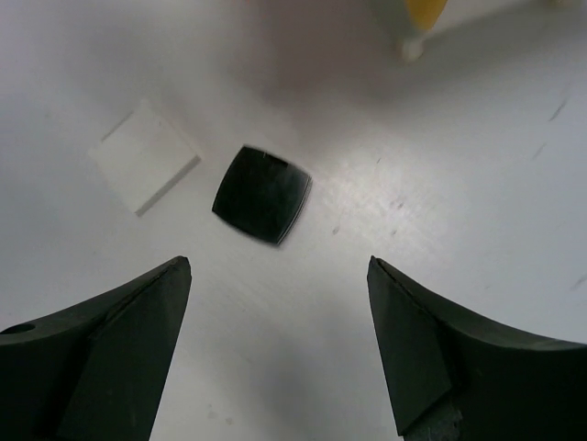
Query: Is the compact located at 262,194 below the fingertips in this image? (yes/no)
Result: no
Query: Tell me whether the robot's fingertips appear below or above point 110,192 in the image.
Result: below
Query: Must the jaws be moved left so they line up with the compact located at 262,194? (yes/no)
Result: yes
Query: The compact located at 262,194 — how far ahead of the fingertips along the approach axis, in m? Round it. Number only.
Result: 0.12
